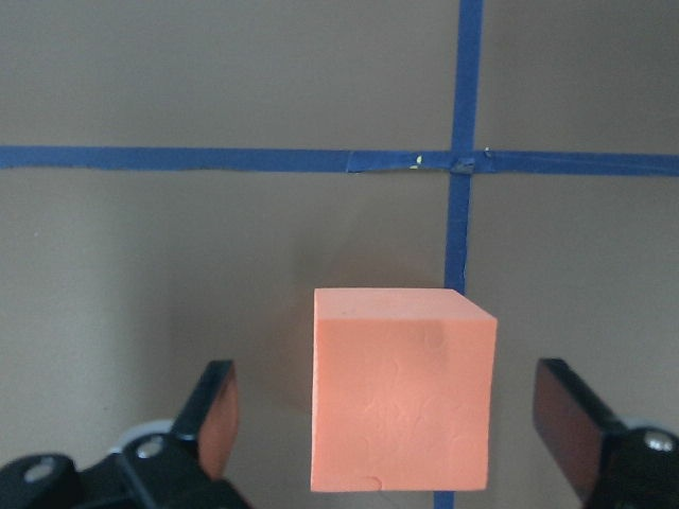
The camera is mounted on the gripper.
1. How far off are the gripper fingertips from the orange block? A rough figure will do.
1cm
